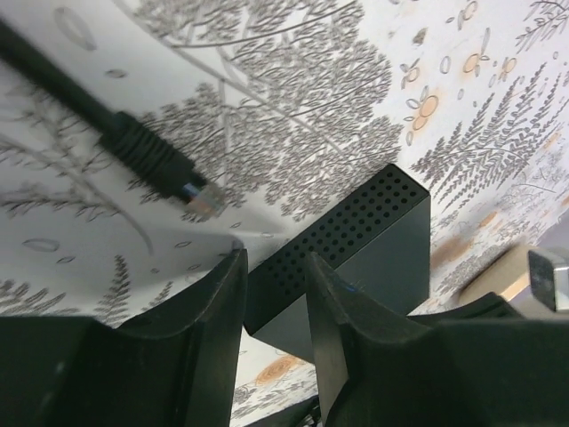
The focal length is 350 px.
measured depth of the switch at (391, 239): 6.4 in.
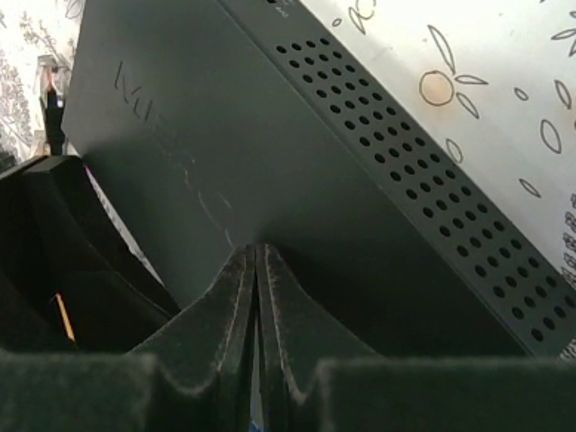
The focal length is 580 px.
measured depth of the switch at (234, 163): 5.7 in.
